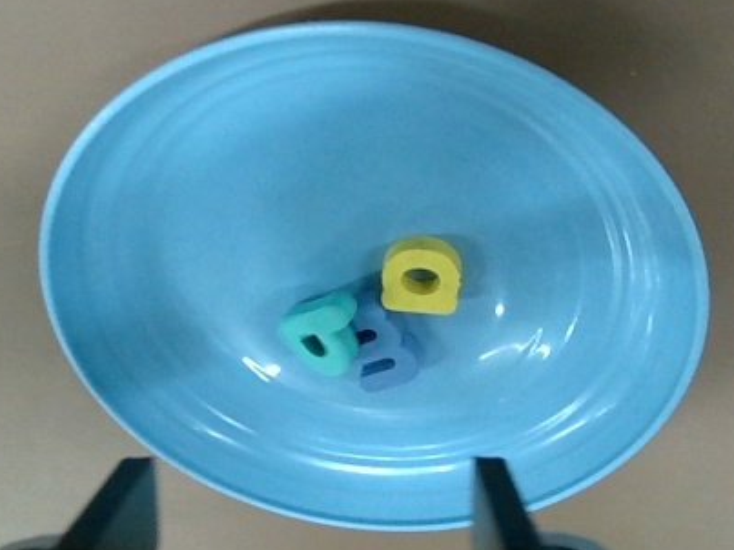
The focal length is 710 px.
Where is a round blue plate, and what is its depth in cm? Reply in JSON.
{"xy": [172, 193], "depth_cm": 21.3}
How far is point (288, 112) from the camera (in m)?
0.19
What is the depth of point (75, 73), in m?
0.20
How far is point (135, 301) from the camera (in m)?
0.23
